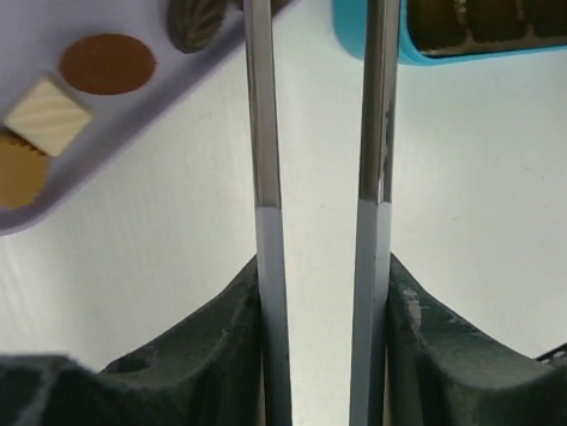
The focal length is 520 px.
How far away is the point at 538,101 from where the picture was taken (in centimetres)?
34.1

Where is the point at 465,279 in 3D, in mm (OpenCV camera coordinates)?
(130, 47, 361)

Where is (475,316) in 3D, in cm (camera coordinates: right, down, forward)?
(14.3, 7.7, 37.7)

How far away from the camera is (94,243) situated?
0.831 feet

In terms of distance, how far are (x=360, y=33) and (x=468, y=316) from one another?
0.229 metres

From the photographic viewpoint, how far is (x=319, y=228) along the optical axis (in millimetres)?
301

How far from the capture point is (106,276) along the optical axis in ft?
0.855

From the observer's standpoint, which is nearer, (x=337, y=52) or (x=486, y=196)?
(x=337, y=52)

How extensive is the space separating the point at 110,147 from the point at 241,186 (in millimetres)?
69

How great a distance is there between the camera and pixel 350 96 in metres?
0.284

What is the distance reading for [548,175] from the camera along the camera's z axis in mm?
366

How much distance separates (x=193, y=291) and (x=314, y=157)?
96 millimetres

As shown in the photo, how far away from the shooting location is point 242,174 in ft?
0.894

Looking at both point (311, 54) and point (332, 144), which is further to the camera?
point (332, 144)

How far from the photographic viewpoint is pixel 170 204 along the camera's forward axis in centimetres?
26.3

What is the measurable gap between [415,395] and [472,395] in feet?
0.074

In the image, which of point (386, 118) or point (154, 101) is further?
point (154, 101)

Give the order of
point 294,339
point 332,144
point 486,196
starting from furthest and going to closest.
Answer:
point 486,196
point 294,339
point 332,144

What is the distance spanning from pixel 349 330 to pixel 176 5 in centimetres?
21.5

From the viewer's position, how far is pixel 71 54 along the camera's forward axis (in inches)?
8.23

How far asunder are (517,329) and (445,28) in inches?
10.52

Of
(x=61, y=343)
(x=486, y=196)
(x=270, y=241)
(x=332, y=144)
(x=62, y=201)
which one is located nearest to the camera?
(x=270, y=241)

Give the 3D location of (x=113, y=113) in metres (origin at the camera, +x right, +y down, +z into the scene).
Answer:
(-0.075, -0.044, 0.235)
